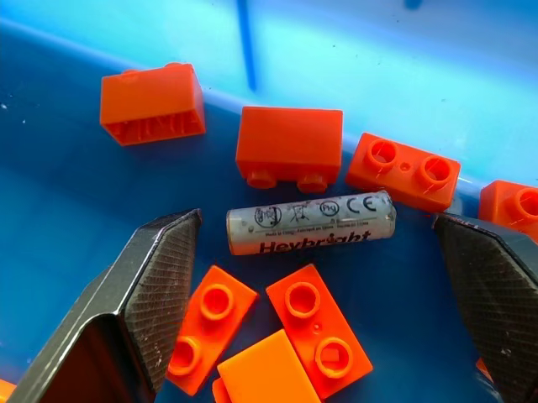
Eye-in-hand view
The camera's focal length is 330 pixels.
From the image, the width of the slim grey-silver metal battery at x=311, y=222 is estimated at 14 mm.
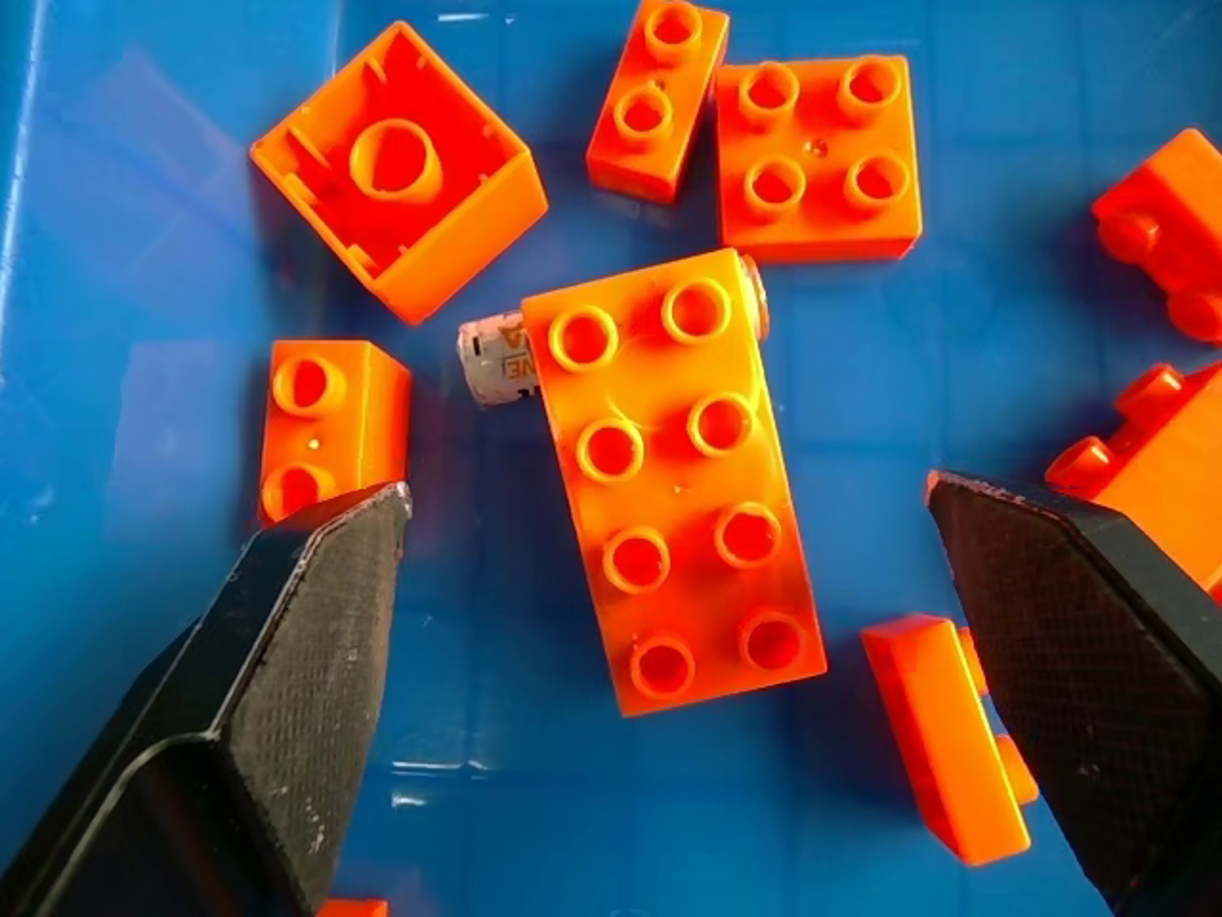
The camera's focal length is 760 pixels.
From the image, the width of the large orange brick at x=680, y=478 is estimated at 29 mm.
